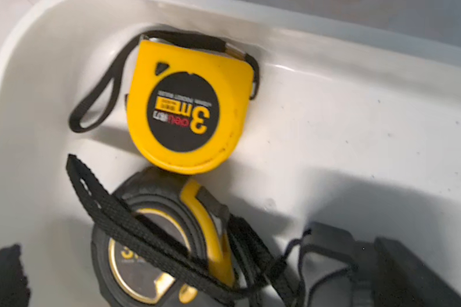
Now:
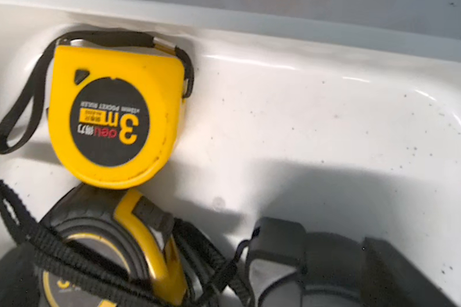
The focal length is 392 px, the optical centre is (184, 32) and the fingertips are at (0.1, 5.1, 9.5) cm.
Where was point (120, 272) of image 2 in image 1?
[181, 249]
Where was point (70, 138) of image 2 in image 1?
[145, 122]
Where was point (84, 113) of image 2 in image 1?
[160, 101]
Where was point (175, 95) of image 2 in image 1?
[244, 94]
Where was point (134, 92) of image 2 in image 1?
[208, 88]
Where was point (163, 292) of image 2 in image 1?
[218, 274]
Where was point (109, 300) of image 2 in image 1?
[169, 274]
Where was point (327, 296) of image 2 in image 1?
[371, 293]
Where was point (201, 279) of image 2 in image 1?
[246, 275]
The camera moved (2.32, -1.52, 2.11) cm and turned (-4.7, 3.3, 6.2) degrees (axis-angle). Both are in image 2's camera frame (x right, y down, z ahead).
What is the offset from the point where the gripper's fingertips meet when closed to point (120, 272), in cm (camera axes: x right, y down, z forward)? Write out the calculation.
Match in image 1: (181, 249)
Lens distortion: small
Without the rotation = (181, 249) rotated by (4.7, -3.3, -6.2) degrees = (180, 209)
Parallax in y = 209 − 272 = -63 px
Pixels from centre = 209 − 32 = 177 px
Depth = (focal length × move down − pixels from centre × move ahead) ÷ parallax = (392 × (-1.52) − 177 × 2.11) ÷ (-63) = (-595.84 − 373.47) ÷ (-63) = -969.31 ÷ (-63) = 15.4 cm
Right of the camera ≈ -2.5 cm
Down from the camera ≈ 8.8 cm
Offset = (right, down, depth) − fingertips = (-2.5, 8.8, 15.4) − (0.1, 5.1, 9.5) = (-2.6, 3.7, 5.9) cm
Would closing now pinch that exact spot? no
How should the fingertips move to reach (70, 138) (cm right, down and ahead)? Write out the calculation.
Match in image 1: (145, 122)
Lens distortion: small
Without the rotation = (145, 122) rotated by (4.7, -3.3, -6.2) degrees = (131, 94)
Parallax in x = 131 − 70 = 61 px
Pixels from centre = 131 − 184 = -53 px
Depth = (focal length × move right − pixels from centre × move ahead) ÷ parallax = (392 × 2.32 − (-53) × 2.11) ÷ 61 = (909.44 − (-111.83)) ÷ 61 = 1021.27 ÷ 61 = 16.7 cm
Right of the camera ≈ -4.9 cm
Down from the camera ≈ 4.2 cm
Offset = (right, down, depth) − fingertips = (-4.9, 4.2, 16.7) − (0.1, 5.1, 9.5) = (-5.0, -0.9, 7.2) cm
Would closing now pinch that exact spot? no
